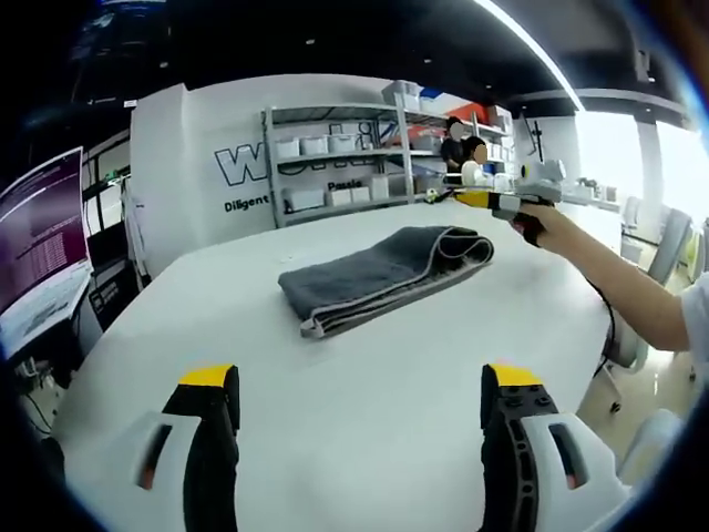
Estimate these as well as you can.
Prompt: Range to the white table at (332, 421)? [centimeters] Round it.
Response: I'd estimate 15 centimeters.

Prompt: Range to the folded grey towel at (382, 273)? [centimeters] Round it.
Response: I'd estimate 34 centimeters.

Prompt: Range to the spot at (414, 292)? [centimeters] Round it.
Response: I'd estimate 31 centimeters.

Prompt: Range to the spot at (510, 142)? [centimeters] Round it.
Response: I'd estimate 380 centimeters.

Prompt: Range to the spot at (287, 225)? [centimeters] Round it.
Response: I'd estimate 246 centimeters.

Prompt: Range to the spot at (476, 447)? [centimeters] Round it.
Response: I'd estimate 10 centimeters.

